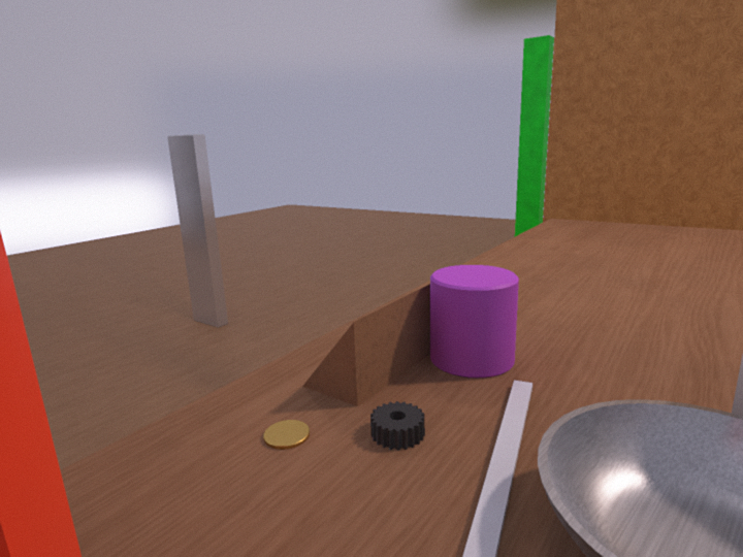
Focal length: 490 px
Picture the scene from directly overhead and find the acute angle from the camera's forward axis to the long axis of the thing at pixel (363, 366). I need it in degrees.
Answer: 37
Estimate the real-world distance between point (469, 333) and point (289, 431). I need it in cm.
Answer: 10.8
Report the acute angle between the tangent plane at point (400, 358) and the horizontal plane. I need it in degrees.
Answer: 90
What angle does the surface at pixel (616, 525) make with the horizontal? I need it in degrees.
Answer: 0
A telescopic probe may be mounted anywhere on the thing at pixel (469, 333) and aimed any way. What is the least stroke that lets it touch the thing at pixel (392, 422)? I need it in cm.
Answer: 5.2
